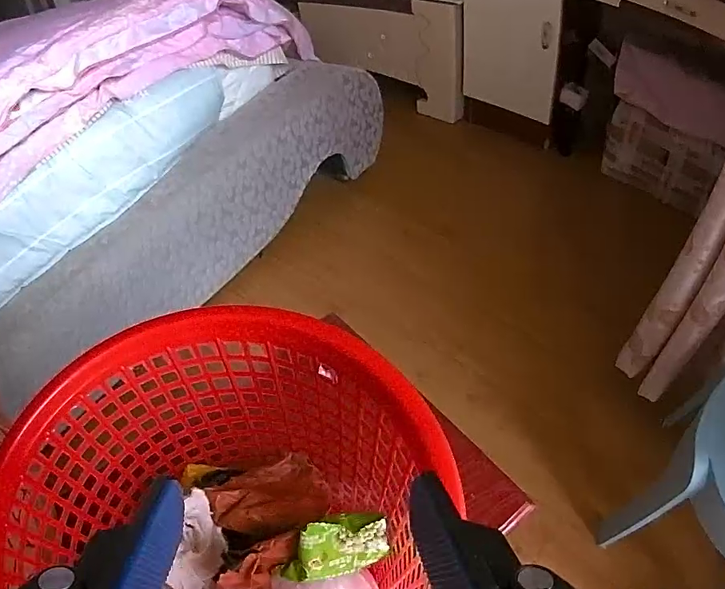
(1) What distance separates the spot at pixel (x=61, y=324) from the camera? Answer in mm. Leave out the unit.
Solution: 697
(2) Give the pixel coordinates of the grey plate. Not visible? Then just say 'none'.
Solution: none
(3) Estimate the camera's range to the spot at pixel (x=329, y=254). Answer in mm. Leave out the unit.
Solution: 1063
